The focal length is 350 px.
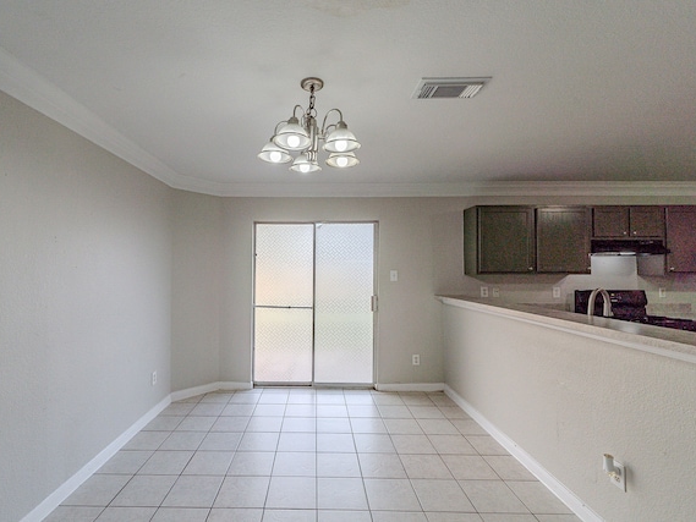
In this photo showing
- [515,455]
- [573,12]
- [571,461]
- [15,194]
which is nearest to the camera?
[573,12]

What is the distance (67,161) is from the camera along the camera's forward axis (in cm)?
216

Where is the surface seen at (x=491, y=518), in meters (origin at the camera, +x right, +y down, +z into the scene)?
(0.81, 1.47, 2.06)

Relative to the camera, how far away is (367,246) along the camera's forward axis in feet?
14.1

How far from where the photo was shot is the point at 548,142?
9.47 feet

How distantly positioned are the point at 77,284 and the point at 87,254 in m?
0.22

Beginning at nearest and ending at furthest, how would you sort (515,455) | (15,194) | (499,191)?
(15,194)
(515,455)
(499,191)

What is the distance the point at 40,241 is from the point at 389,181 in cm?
318

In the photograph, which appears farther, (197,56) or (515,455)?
(515,455)

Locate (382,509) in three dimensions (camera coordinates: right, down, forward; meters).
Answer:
(0.20, 1.47, 2.10)

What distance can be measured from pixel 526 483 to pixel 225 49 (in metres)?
3.13

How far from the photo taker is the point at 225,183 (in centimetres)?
404

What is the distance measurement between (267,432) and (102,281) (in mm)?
1803

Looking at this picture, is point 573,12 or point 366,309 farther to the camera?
point 366,309

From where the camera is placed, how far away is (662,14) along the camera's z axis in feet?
4.83

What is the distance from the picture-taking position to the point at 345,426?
10.5 ft

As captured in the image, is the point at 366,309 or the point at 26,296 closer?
the point at 26,296

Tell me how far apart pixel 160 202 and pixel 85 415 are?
1994 mm

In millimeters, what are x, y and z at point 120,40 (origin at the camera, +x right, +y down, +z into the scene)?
(-1028, -992, 1542)

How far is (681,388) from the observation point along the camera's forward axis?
59.9 inches

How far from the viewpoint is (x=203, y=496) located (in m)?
2.14

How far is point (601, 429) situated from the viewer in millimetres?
1938

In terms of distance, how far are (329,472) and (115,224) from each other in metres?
2.44
